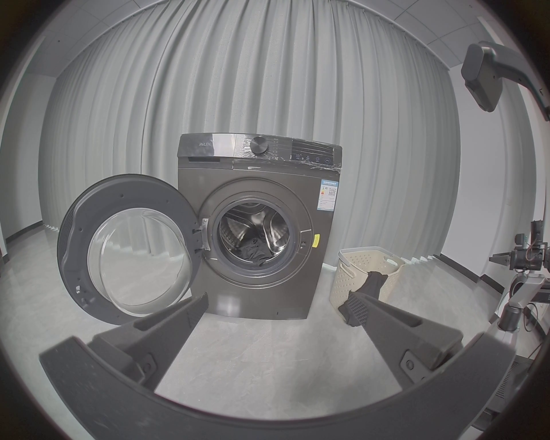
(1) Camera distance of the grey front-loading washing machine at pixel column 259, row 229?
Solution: Close to 84.8 cm.
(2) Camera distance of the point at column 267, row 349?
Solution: Close to 52.8 cm.
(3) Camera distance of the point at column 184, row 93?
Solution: Close to 77.1 cm.
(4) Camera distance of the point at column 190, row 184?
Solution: Close to 48.5 cm.
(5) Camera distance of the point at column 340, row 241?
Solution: Close to 116.7 cm.
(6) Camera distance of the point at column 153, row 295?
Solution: Close to 67.6 cm.
